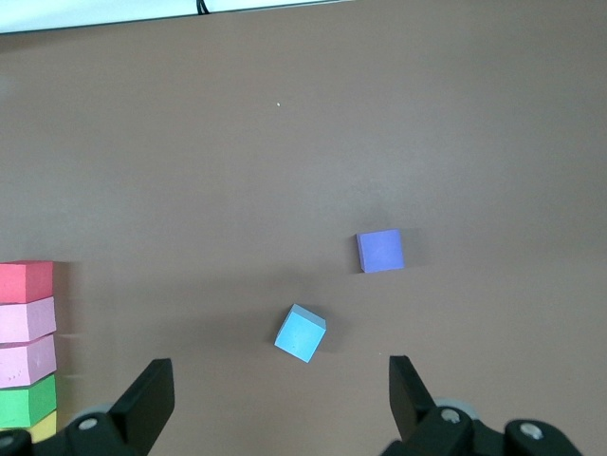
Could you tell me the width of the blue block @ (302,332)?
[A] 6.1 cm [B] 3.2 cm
[A]
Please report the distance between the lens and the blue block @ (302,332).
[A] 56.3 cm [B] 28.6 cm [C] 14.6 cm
[A]
